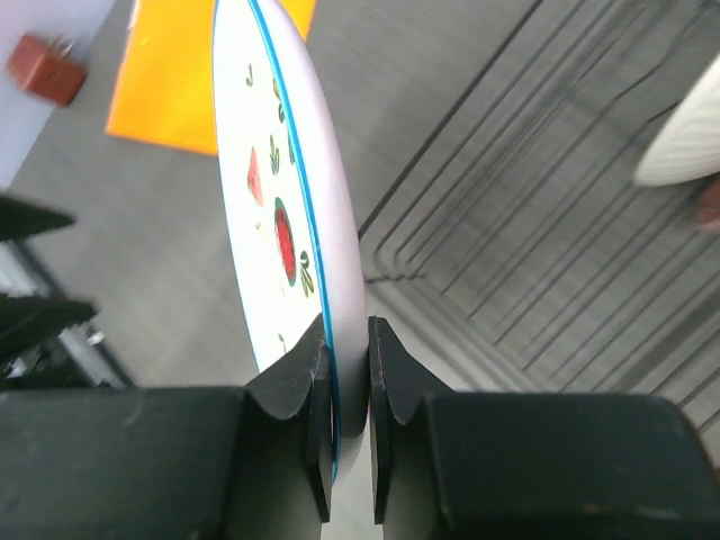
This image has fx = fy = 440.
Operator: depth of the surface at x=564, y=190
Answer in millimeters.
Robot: 369
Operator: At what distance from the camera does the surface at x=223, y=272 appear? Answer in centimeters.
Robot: 48.7
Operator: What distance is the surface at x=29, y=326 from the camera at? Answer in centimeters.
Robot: 27.8
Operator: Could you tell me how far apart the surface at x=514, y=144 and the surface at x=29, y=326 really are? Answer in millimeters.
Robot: 390
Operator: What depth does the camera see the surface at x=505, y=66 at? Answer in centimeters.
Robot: 38.9
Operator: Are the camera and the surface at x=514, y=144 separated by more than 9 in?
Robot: Yes
